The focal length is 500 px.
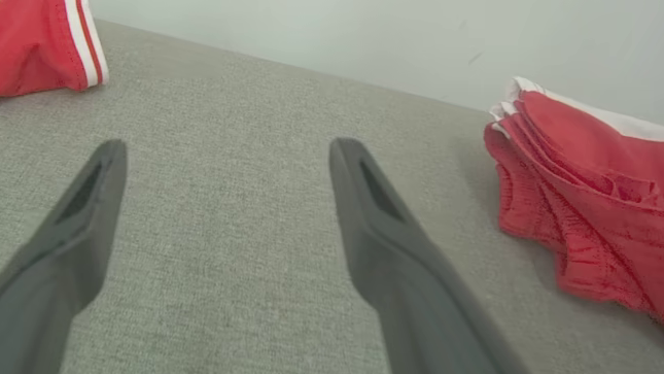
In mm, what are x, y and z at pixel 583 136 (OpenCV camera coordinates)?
(154, -33, 350)

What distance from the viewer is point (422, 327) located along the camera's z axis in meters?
0.074

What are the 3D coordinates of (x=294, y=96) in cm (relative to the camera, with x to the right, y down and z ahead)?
(-2.9, -7.1, 39.2)

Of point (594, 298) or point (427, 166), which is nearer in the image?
point (594, 298)

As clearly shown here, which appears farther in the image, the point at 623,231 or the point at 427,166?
the point at 427,166

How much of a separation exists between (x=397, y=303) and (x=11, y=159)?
0.789ft

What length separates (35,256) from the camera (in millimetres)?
71

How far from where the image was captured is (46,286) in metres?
0.068

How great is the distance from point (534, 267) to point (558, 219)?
0.030m

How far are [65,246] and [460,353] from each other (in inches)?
2.33

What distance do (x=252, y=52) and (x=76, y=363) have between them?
0.488 m

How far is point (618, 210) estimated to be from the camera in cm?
29.5

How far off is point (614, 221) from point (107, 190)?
0.277 metres

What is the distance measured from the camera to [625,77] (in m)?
0.683

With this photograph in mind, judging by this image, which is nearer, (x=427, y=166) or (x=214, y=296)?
(x=214, y=296)

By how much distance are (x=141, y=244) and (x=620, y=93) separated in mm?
658

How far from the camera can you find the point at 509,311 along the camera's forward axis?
27.9cm

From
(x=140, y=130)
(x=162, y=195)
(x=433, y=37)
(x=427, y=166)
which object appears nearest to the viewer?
(x=162, y=195)

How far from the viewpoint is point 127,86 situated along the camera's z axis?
325 mm

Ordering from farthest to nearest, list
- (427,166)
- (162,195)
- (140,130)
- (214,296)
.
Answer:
(427,166) > (140,130) > (162,195) > (214,296)

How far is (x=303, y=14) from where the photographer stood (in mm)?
587

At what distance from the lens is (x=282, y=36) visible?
600 mm

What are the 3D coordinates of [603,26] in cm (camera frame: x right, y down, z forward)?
(31.2, -18.9, 63.9)
